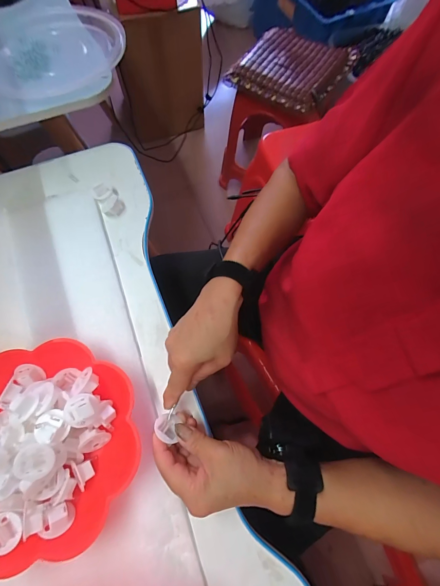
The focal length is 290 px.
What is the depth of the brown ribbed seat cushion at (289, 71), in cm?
84.6
